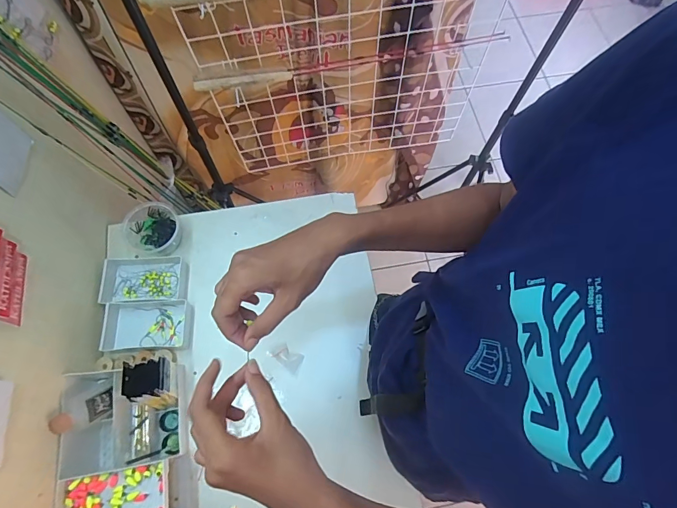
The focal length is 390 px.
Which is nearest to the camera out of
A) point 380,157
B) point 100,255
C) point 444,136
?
point 100,255

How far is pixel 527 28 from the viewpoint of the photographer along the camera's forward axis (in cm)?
194.7

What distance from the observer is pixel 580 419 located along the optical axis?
0.23 meters

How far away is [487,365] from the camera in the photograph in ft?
1.09

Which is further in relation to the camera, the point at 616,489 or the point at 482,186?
the point at 482,186

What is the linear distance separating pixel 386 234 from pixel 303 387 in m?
0.39

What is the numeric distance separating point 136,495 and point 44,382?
0.658ft

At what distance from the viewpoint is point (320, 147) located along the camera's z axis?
109.5 centimetres

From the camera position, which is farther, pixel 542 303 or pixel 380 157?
pixel 380 157

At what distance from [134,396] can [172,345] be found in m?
0.13

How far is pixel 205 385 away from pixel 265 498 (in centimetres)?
10.3

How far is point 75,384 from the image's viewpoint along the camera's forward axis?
592 mm

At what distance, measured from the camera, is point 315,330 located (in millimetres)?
721

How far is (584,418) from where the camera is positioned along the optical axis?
0.22 metres

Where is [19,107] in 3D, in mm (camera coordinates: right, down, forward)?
(-436, -200, 534)

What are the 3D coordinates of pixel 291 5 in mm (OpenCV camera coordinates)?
(-92, -489, 770)

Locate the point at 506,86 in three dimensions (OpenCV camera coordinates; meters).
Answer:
(0.838, -0.836, 1.949)

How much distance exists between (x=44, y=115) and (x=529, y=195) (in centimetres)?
63.9

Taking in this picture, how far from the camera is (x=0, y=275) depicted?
1.546ft

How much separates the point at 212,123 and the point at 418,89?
550mm

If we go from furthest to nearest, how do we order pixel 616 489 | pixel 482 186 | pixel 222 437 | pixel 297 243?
pixel 482 186 > pixel 297 243 > pixel 222 437 > pixel 616 489

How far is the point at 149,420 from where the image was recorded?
0.63 m
